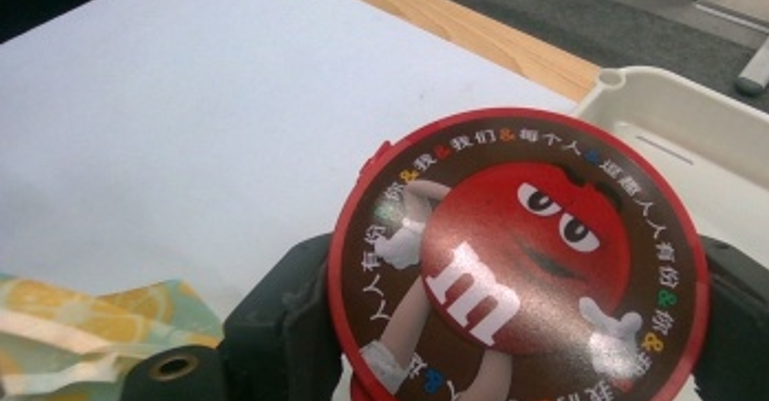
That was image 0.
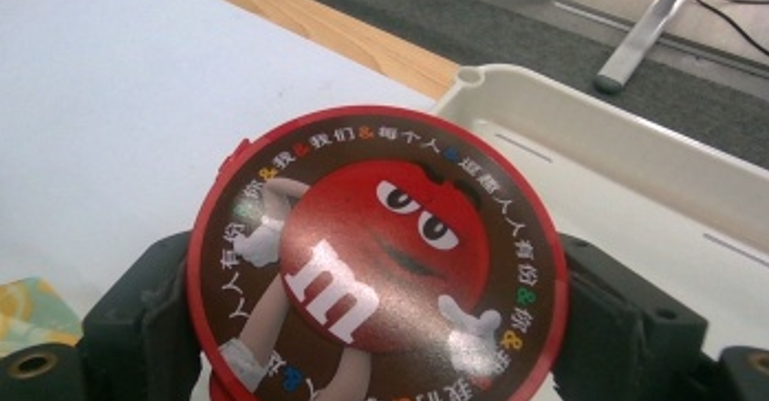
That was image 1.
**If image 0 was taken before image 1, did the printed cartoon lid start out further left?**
No.

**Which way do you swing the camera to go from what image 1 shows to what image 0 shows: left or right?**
Left.

